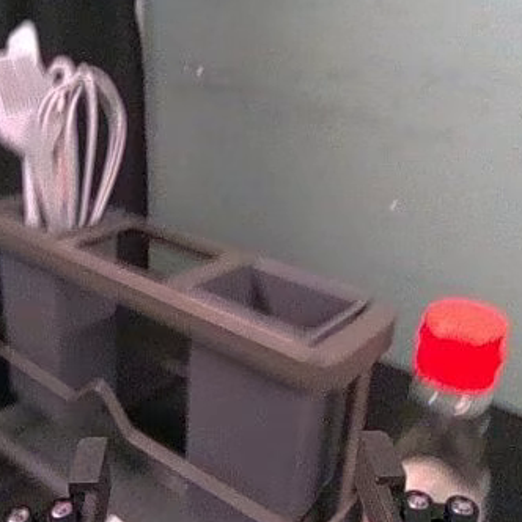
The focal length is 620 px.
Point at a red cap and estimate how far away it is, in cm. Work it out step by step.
Position in the image: (463, 330)
Edge pixels: (419, 332), (504, 356)
Size in the image = sqrt((504 - 419)^2 + (356 - 332)^2) = 88 px
Real size: about 3.1 cm
Depth = focal length * real size / size in the image = 620 * 3.1 / 88 = 21.8 cm
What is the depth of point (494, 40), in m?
0.664
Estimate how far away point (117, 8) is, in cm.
92.1
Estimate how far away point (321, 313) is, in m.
0.268
